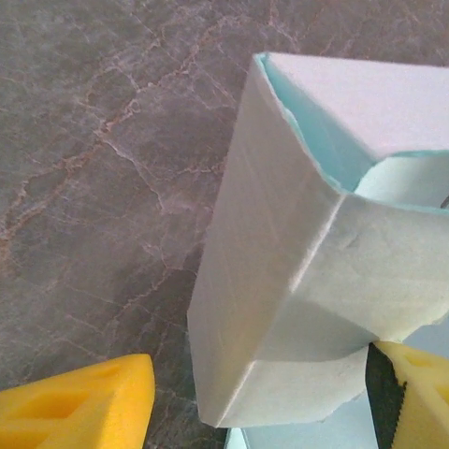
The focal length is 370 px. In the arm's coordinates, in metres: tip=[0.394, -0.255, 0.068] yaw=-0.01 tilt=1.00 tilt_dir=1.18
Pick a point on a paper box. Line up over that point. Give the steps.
Paper box: at (278, 282)
Going straight down, the gripper lands at: (259, 361)
Error right in the picture ≈ -0.011 m, ignoring height (the point only appears right of the landing spot because of the viewpoint)
Error up in the picture ≈ 0.012 m
Picture right, in the arm's axes = (cos(yaw), sin(yaw)) = (cos(-0.01), sin(-0.01)) = (1.000, -0.010)
Picture up, in the arm's axes = (-sin(yaw), cos(yaw)) = (0.010, 1.000)
Move = error right × picture right + error up × picture up = -0.011 × (1.000, -0.010) + 0.012 × (0.010, 1.000) = (-0.011, 0.012) m
New position = tip + move = (0.394, -0.255) + (-0.011, 0.012) = (0.383, -0.243) m
Length of the move = √((-0.011)² + 0.012²) = 0.016 m
Lined up already (within 0.02 m)? 0.016 < 0.02, so yes
